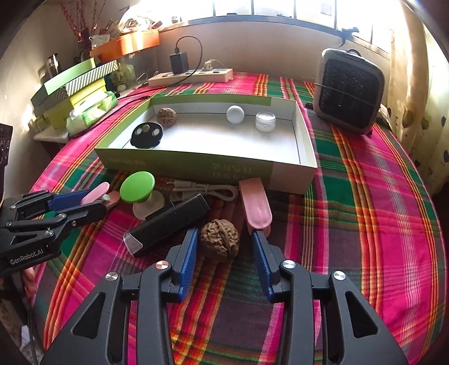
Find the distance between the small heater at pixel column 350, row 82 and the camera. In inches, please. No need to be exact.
7 in

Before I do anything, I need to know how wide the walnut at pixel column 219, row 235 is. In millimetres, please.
25 mm

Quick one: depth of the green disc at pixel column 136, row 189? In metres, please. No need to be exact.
0.13 m

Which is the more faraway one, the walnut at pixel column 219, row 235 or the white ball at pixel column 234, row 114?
the white ball

